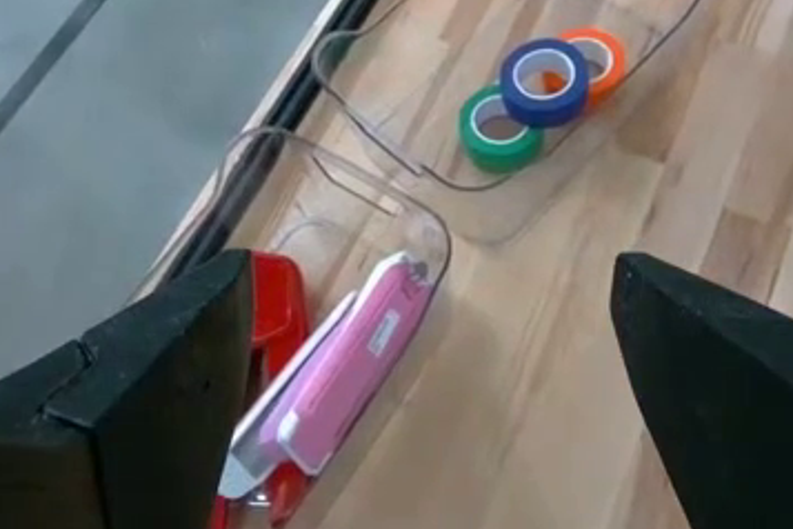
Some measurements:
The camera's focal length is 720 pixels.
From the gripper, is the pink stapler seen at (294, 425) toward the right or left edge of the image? left
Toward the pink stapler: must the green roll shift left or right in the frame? left
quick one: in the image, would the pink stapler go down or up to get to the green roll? up
